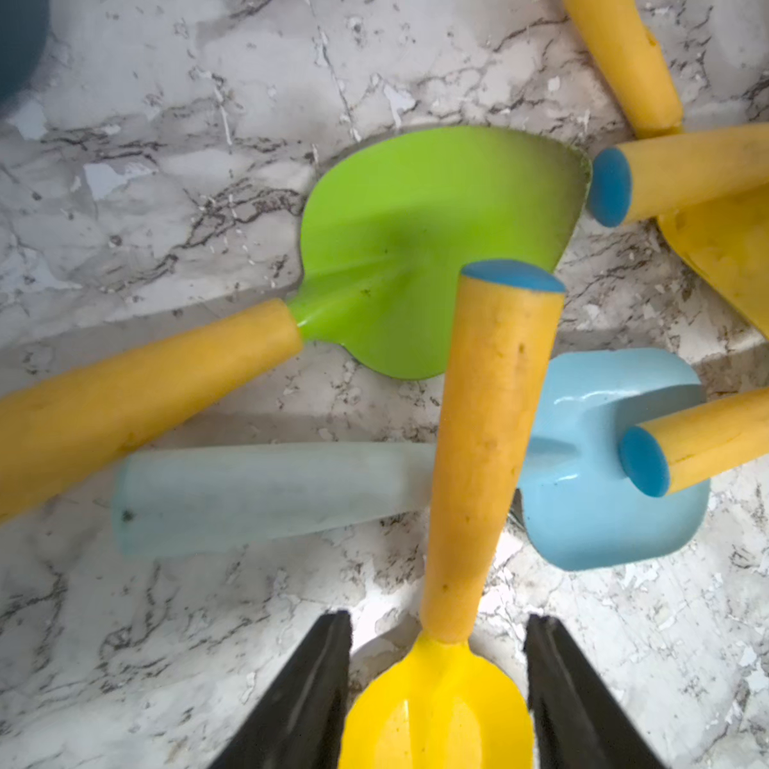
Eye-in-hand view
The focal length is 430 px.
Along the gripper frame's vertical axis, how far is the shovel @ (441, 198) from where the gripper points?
Up 7.7 centimeters
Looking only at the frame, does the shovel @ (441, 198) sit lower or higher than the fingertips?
Higher
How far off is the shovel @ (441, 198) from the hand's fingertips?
Approx. 12.3 centimeters
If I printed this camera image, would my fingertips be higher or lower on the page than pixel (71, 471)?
Lower
